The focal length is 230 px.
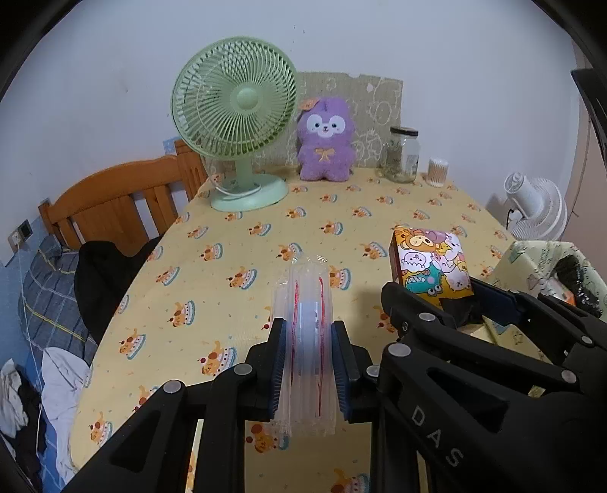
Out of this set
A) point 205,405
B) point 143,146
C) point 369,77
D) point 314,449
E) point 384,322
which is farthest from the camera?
point 143,146

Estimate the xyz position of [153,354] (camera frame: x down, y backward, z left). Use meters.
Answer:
(0.095, -0.197, 0.162)

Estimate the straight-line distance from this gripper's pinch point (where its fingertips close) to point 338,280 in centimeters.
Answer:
15.3

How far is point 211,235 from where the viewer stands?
36.7 centimetres

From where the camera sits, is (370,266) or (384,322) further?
(370,266)

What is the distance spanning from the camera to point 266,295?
0.263 m

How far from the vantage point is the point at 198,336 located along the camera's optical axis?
21.8cm

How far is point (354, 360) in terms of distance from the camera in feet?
0.261

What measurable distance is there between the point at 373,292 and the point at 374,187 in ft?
1.071

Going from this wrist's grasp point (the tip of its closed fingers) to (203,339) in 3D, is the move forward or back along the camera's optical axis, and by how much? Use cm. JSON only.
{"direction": "forward", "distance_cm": 8.5}

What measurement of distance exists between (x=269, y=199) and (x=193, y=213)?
0.160 metres

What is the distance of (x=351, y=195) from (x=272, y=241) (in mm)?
215

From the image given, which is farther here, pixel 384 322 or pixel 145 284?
pixel 145 284

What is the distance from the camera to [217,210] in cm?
43.8

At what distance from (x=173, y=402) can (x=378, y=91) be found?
695mm

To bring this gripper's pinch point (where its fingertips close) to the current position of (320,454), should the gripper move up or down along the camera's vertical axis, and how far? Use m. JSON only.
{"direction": "down", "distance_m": 0.107}

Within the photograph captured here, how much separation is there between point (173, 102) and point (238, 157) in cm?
14.9

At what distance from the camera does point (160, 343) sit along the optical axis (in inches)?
8.20

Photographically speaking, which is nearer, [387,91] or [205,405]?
[205,405]

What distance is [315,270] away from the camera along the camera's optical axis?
13.8cm

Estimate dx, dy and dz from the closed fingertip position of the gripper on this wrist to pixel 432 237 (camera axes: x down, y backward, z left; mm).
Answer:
(-54, -9, -84)

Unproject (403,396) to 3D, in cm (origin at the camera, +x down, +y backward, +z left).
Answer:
(3.5, -5.2, -2.6)

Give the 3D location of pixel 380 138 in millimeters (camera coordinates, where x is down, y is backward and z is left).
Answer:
(-353, -562, -207)

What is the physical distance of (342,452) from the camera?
0.133 m

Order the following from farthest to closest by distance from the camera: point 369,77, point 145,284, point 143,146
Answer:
point 143,146
point 369,77
point 145,284

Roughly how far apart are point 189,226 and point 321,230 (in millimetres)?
242

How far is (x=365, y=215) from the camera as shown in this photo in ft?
1.304
